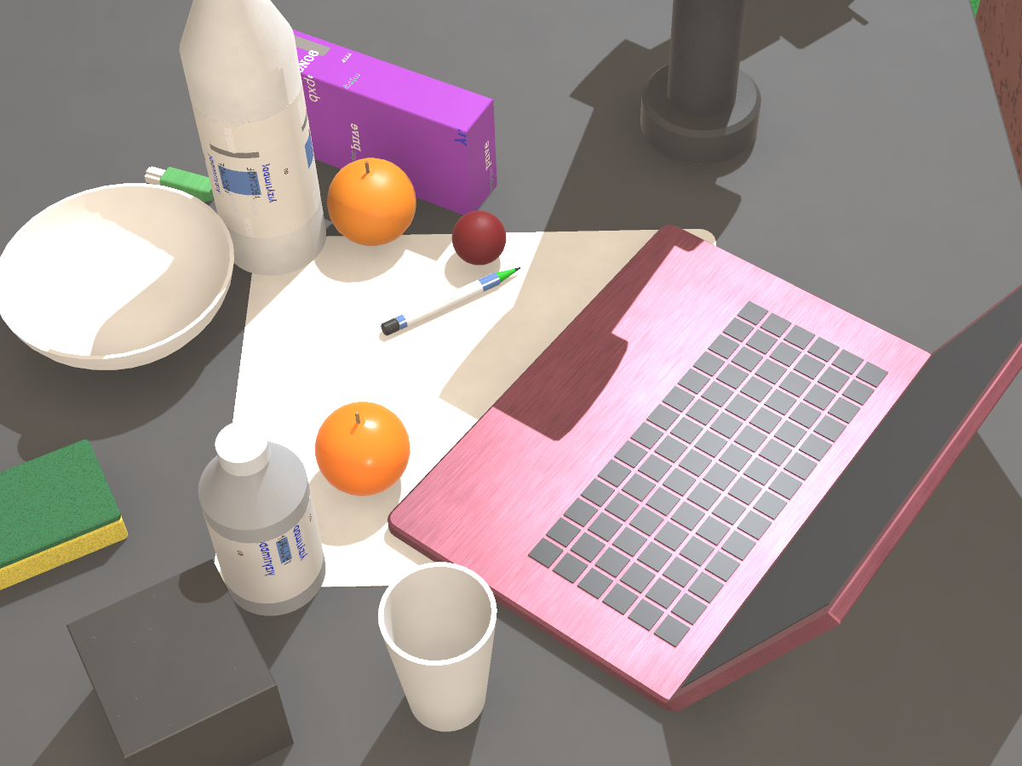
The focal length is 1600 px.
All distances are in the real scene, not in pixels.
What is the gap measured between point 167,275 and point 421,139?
0.212 metres

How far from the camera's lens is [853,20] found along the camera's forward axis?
1.349m

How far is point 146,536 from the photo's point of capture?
1.043m

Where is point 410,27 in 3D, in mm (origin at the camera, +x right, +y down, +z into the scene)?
(-85, -301, 1358)

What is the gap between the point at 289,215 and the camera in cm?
114.3

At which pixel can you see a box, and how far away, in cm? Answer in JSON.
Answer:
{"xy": [399, 122], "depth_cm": 117.6}

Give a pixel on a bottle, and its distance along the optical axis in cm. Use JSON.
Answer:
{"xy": [261, 522], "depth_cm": 92.6}

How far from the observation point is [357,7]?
1377 mm

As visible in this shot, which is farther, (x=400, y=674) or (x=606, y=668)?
(x=606, y=668)

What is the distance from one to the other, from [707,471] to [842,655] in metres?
0.149

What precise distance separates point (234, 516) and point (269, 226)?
0.288m

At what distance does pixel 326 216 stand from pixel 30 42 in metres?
0.340

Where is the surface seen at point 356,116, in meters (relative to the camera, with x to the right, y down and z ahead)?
(-0.115, -0.199, 1.195)

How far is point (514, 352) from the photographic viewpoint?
44.53 inches

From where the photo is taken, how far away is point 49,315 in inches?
45.26

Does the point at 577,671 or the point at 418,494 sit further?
the point at 418,494

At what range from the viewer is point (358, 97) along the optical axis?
3.867ft

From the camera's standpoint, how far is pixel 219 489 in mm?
926

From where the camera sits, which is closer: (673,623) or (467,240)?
(673,623)
